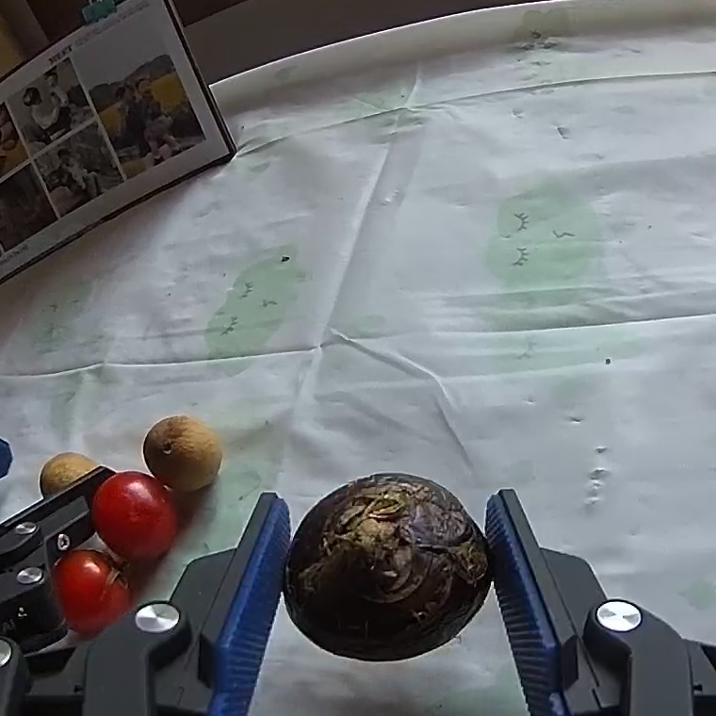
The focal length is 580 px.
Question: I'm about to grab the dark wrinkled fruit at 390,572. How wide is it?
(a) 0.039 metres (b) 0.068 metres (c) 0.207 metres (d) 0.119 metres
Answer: (a)

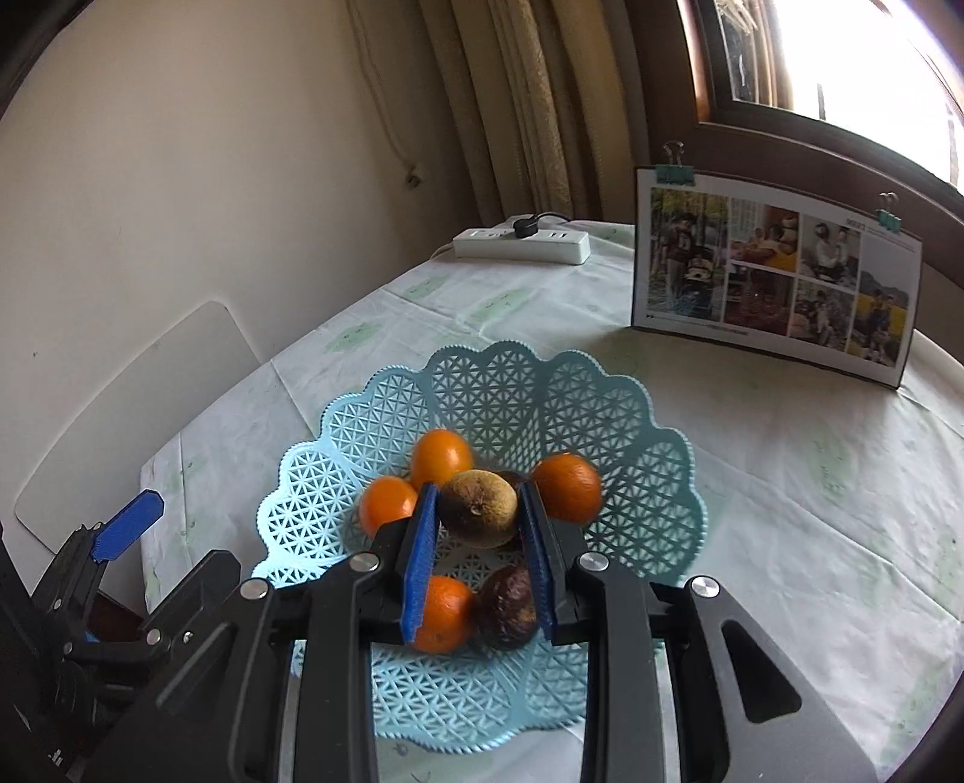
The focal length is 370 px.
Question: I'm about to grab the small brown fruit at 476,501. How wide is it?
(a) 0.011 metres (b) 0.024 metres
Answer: (b)

